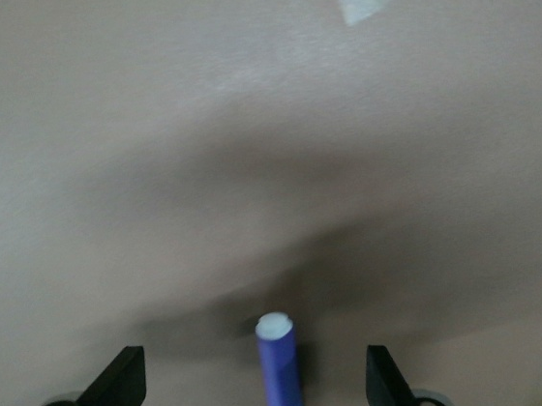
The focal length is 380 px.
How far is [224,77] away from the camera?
14.4 cm

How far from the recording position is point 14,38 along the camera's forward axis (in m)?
0.146

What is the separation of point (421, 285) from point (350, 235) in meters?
0.038

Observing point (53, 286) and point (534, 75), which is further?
point (53, 286)

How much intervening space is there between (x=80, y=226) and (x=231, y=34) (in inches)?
3.98

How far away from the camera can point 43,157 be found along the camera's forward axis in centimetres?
15.5

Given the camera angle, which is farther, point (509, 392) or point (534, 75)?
point (509, 392)

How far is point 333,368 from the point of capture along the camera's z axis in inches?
6.68

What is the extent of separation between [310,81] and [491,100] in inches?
2.70

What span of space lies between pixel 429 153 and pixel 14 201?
0.173m

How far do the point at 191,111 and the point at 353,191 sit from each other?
72 mm

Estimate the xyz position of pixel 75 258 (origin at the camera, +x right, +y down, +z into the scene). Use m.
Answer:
(-0.085, 0.024, 0.165)

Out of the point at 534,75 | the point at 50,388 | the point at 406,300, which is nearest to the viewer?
the point at 534,75

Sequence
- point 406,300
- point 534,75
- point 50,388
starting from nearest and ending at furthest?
point 534,75, point 406,300, point 50,388

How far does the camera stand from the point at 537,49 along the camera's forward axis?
13.4cm

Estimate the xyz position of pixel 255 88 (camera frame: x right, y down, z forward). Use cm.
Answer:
(-0.6, -4.4, 14.4)

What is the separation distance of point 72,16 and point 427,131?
0.141 m

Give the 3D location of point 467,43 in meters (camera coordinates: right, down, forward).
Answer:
(0.072, -0.058, 0.135)

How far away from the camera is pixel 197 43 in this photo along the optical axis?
0.142 metres

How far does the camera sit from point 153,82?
0.146 meters

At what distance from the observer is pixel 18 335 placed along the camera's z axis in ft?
0.577

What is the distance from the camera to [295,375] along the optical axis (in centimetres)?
16.1

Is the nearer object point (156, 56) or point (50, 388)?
point (156, 56)
